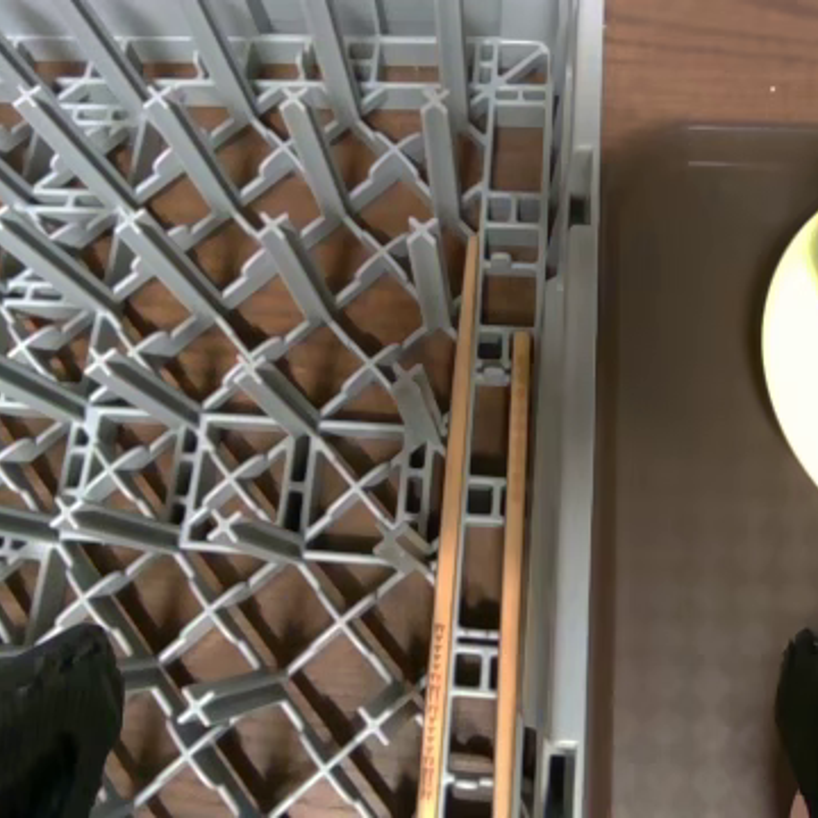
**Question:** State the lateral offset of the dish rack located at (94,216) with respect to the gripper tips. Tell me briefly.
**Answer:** 16.9 cm left.

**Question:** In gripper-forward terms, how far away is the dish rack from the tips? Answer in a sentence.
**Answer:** The dish rack is 29.4 cm ahead.

